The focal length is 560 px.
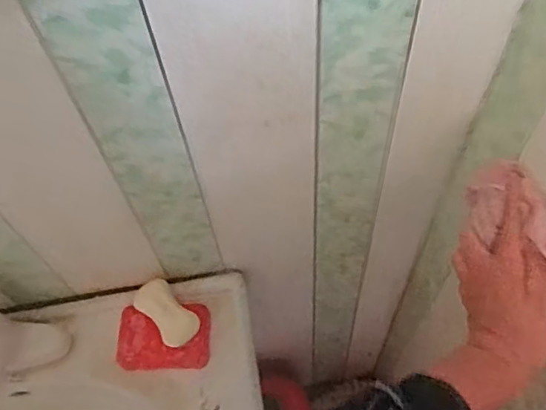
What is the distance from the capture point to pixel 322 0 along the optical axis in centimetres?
41.2

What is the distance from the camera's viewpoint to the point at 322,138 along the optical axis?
1.840 feet

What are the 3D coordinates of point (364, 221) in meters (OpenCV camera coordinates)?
(0.117, 0.021, 0.721)

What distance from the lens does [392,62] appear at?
0.48 metres

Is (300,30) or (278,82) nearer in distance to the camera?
(300,30)

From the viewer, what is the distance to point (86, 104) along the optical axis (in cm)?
47.1

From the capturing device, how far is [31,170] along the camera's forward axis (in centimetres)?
57.0

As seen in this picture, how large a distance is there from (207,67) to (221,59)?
0.57 inches

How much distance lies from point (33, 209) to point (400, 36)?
1.335 feet

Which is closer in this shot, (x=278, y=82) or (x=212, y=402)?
(x=278, y=82)

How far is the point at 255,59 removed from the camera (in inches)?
18.18

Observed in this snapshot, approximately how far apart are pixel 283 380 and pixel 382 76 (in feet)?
2.23

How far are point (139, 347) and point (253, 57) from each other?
0.41m

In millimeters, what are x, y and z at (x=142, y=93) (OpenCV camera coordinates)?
(-108, -92, 467)

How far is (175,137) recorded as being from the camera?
20.64 inches

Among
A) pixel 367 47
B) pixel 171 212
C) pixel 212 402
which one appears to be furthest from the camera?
pixel 212 402

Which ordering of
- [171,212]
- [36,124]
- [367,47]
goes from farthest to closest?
1. [171,212]
2. [36,124]
3. [367,47]

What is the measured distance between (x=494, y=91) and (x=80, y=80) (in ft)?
1.18

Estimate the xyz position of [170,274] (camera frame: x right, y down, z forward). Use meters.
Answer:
(-0.135, 0.091, 0.742)

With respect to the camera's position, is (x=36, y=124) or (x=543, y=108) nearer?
(x=543, y=108)

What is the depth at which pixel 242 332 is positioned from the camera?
727mm

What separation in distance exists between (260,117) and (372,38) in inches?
4.96

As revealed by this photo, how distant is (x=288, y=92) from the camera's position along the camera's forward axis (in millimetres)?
499
